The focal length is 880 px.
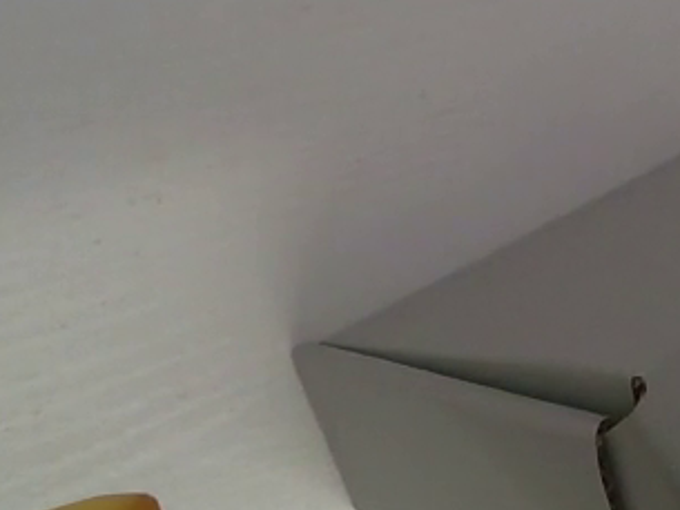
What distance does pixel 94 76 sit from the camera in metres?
0.173

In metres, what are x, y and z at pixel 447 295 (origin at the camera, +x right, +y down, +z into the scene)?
(0.022, 0.008, 0.181)

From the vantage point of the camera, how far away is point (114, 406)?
0.175 metres

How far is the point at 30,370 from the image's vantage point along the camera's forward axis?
170 millimetres

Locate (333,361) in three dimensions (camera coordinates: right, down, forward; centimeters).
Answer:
(-0.1, 2.0, 16.9)

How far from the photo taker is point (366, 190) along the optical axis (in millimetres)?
195

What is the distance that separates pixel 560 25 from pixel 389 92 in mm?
53

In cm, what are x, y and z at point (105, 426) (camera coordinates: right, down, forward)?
(-4.4, 3.2, 17.5)

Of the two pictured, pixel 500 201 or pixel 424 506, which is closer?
pixel 424 506

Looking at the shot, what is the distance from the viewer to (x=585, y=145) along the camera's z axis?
22.0 centimetres

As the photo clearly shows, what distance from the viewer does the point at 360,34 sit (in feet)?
0.637

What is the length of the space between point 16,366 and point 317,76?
0.270ft

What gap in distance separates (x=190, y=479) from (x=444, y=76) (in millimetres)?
104

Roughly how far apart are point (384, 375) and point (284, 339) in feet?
0.147

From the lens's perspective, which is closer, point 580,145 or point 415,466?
point 415,466

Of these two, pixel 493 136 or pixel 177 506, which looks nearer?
pixel 177 506

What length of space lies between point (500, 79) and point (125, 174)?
0.091 meters

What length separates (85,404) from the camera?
17.3cm

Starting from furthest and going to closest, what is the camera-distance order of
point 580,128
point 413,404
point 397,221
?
point 580,128
point 397,221
point 413,404

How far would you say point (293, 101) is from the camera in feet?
0.619

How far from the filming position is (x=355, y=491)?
0.612ft

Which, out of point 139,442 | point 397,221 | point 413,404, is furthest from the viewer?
point 397,221

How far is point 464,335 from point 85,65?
0.089 meters
